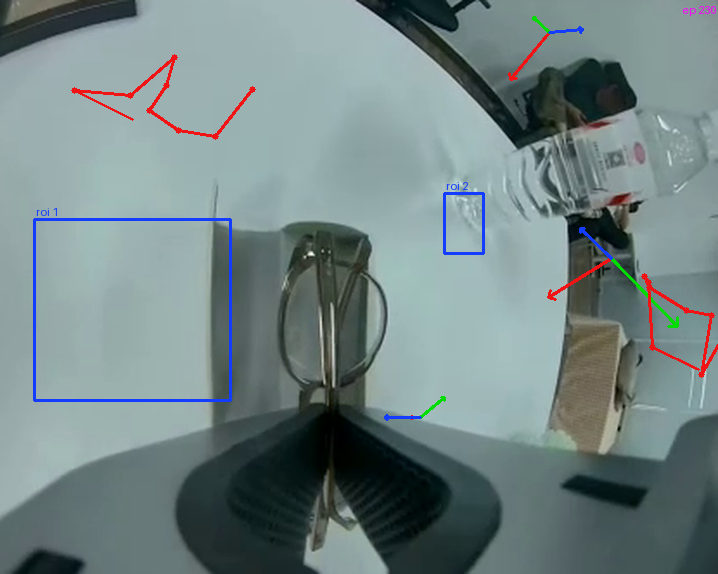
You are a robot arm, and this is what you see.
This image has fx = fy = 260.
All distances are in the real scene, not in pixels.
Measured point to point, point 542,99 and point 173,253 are 1926 mm apart.
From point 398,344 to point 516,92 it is 2670 mm.
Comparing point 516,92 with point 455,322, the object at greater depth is point 516,92.
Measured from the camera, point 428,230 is 218 mm away.
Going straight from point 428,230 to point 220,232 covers 163 mm.
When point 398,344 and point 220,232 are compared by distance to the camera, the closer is point 220,232.
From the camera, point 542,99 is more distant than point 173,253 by 1072 mm.
